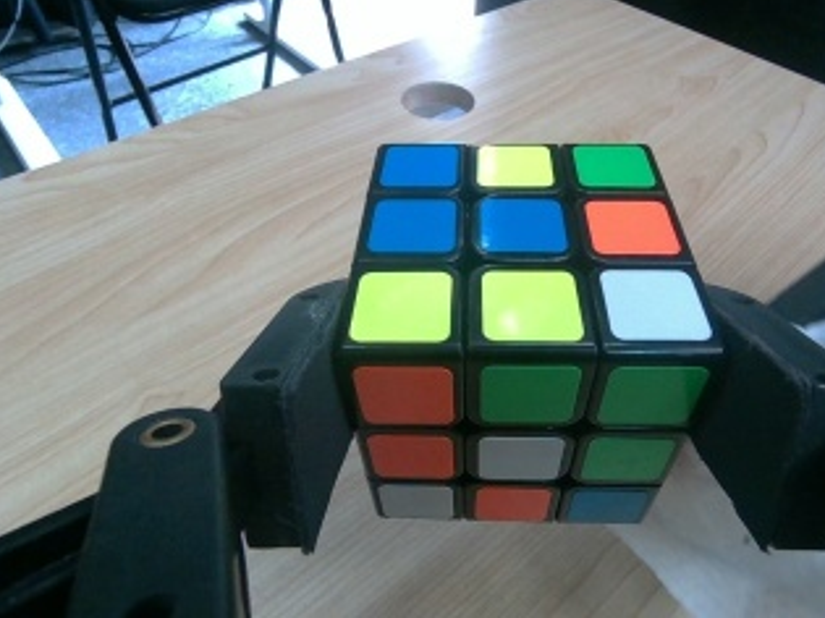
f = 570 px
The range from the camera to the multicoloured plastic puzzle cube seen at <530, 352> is 7 centimetres.
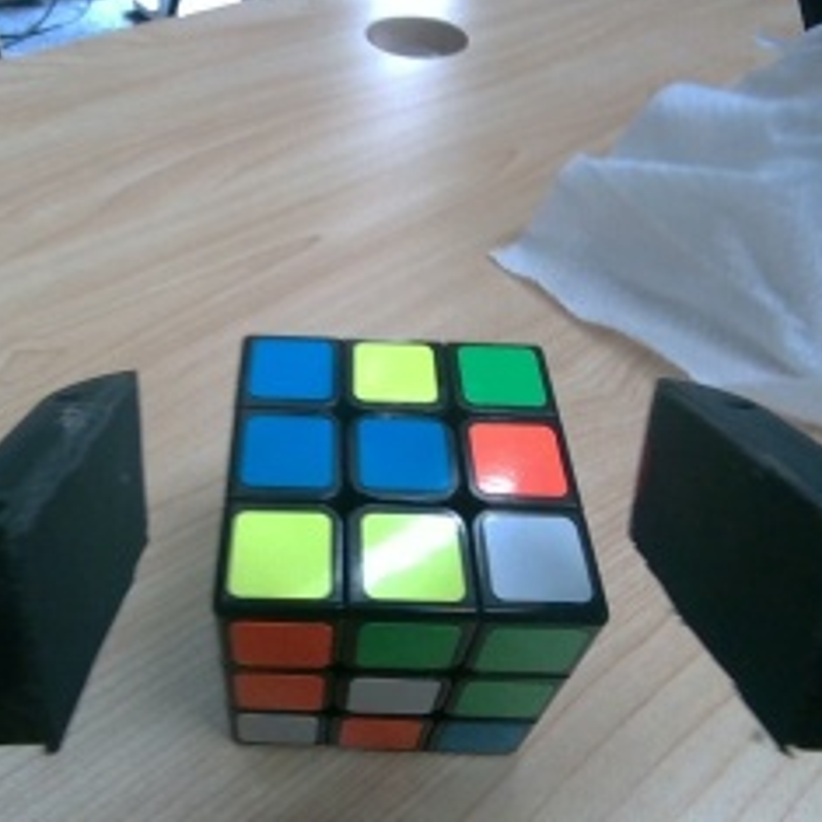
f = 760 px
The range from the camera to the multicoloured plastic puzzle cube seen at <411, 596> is 11 centimetres.
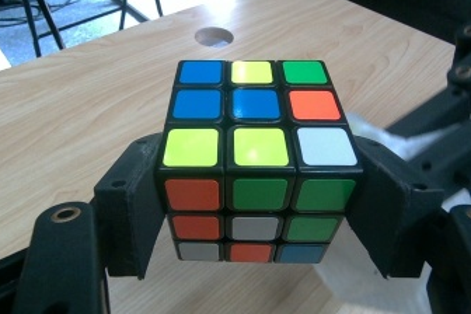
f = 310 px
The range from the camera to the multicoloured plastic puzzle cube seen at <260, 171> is 7 centimetres.
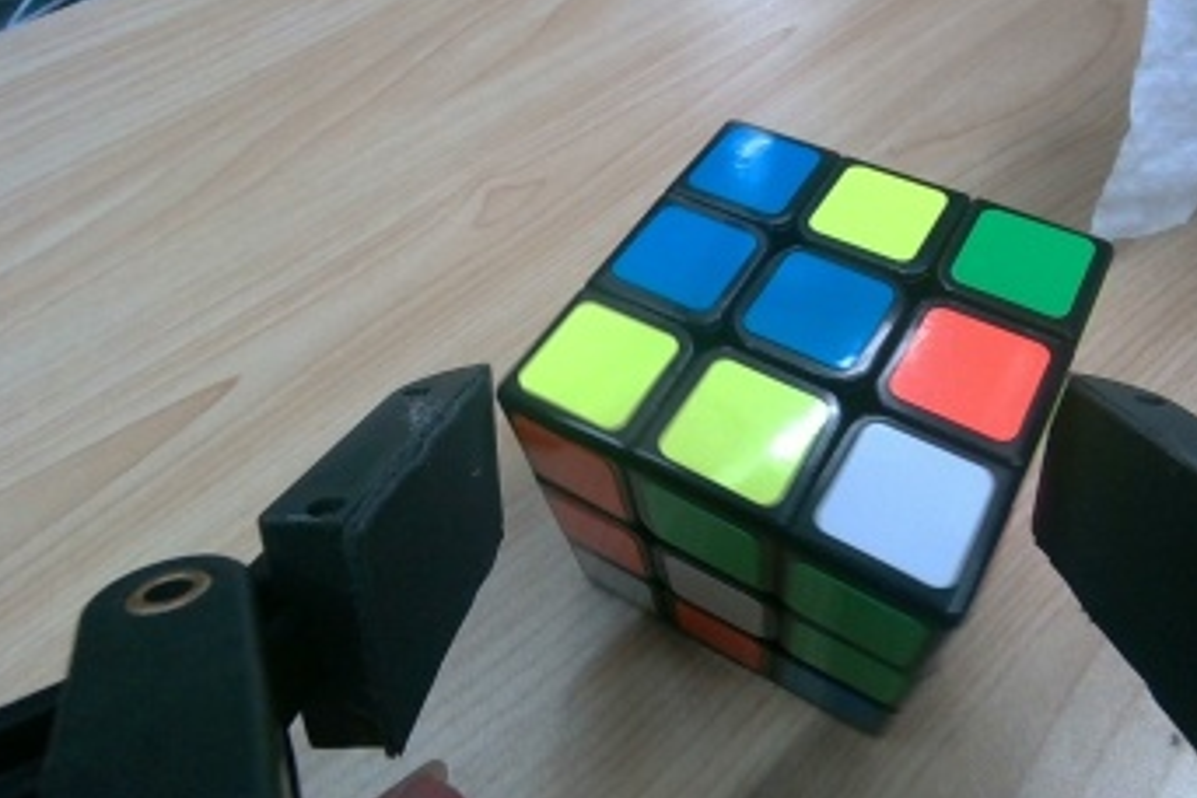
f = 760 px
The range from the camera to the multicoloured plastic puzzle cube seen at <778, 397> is 7 centimetres.
